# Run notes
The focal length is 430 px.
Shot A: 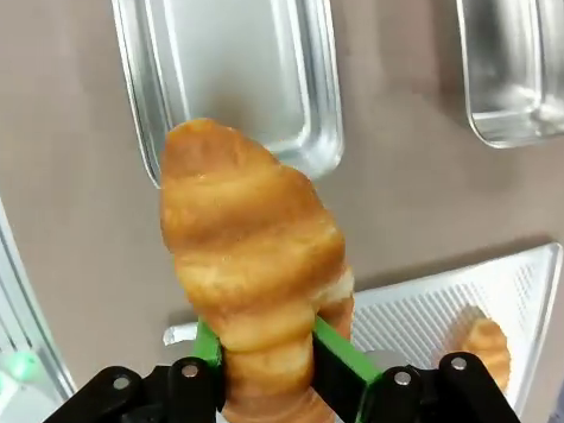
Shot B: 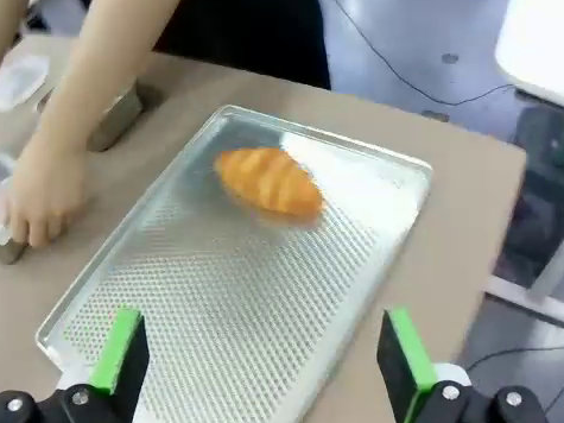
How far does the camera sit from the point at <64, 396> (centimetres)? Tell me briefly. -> Approximately 8.7 cm.
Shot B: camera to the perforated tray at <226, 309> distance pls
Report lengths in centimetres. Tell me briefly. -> Depth: 42.9 cm.
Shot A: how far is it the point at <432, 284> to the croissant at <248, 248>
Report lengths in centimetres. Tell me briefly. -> About 31.7 cm apart.
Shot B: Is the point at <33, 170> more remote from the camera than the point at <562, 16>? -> no
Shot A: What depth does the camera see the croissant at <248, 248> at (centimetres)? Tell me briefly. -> About 11.1 cm from the camera.
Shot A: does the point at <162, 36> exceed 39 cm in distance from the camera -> no
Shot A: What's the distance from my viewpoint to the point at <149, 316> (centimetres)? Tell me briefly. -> Roughly 35.6 cm from the viewpoint.
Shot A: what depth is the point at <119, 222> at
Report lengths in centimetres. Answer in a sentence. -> The point at <119, 222> sits about 32.4 cm away.
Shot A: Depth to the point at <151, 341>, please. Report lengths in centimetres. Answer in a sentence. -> I'd say 36.5 cm.
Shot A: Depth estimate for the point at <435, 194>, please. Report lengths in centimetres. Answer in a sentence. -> That's 35.5 cm.
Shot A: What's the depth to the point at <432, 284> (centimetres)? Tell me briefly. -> 38.4 cm.
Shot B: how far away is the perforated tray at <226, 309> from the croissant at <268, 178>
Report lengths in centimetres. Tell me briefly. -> About 14.4 cm apart.
